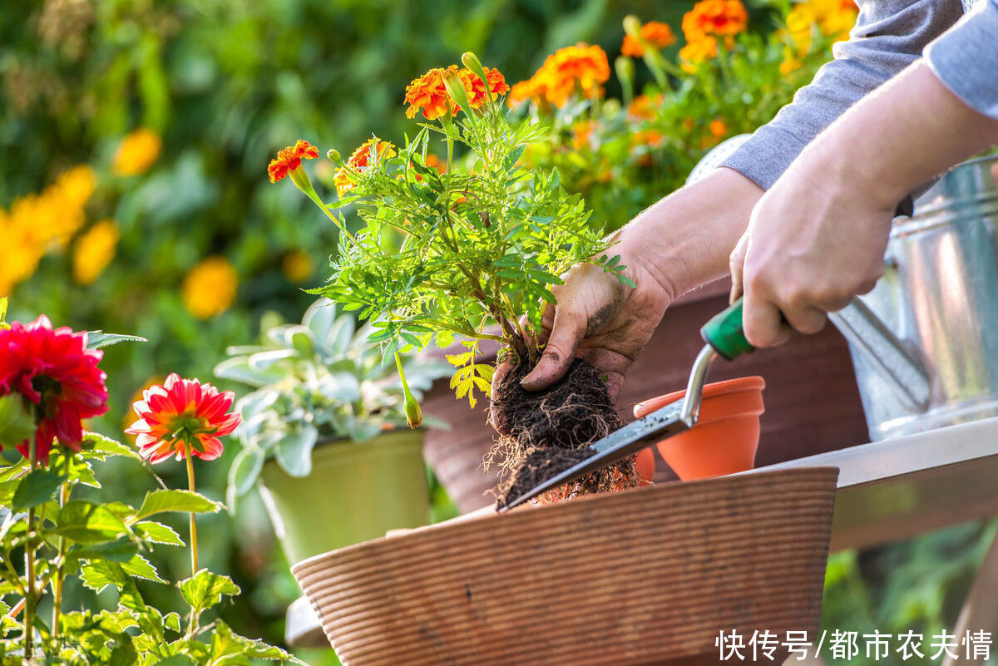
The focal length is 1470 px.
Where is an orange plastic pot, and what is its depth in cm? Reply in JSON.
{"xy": [714, 430], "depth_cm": 107.5}
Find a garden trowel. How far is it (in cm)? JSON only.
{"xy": [667, 416], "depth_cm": 90.1}
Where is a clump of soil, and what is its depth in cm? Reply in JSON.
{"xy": [555, 435], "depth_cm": 102.3}
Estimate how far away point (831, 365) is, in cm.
128.7
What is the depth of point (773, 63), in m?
1.499
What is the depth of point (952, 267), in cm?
118.0
